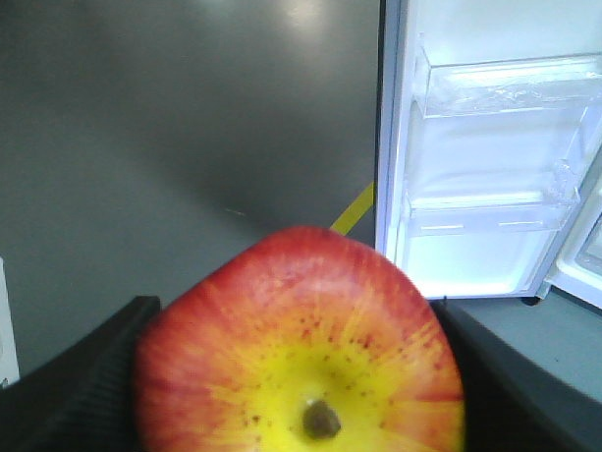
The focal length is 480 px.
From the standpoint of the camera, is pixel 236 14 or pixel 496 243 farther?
pixel 236 14

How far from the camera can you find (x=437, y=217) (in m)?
0.89

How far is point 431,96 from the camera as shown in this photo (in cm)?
63.8

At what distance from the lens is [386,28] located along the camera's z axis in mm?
644

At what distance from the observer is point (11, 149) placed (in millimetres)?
1822

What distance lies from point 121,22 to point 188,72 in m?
0.65

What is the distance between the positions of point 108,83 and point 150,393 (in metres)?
2.20

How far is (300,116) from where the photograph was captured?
177.8cm

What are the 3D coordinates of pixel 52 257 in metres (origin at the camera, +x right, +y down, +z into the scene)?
(-0.743, 0.095, 1.465)

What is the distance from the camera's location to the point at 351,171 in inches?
61.92

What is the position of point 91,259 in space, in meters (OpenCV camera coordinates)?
(-0.618, 0.100, 1.445)

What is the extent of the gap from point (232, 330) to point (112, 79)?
2.23 m

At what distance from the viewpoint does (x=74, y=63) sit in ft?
7.18

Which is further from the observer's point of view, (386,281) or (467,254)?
(467,254)

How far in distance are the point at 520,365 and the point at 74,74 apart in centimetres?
238.6

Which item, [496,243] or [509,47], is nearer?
[509,47]

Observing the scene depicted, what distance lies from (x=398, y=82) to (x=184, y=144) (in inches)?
47.07

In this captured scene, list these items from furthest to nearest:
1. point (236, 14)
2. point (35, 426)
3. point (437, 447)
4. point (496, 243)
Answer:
point (236, 14) > point (496, 243) > point (437, 447) > point (35, 426)

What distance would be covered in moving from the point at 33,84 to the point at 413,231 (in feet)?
6.28

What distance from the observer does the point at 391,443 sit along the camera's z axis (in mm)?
89

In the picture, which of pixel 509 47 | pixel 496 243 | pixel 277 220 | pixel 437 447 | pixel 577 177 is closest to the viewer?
pixel 437 447

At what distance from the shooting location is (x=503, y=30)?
0.65 metres

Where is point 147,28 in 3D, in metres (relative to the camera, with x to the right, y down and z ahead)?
(-0.735, -0.947, 2.318)
